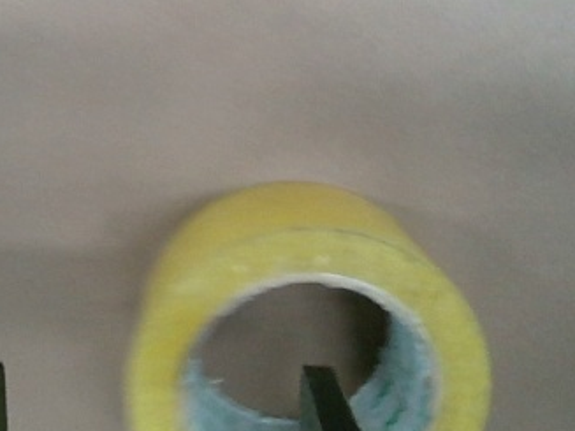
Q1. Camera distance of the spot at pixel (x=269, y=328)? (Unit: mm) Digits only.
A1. 248

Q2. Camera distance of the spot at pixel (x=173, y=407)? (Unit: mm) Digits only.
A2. 200

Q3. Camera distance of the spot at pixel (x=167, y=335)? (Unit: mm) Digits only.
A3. 191

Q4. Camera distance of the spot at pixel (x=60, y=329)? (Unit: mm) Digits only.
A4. 243

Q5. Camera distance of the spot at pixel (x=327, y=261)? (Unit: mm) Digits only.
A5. 191

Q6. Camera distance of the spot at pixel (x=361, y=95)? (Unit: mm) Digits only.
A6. 229

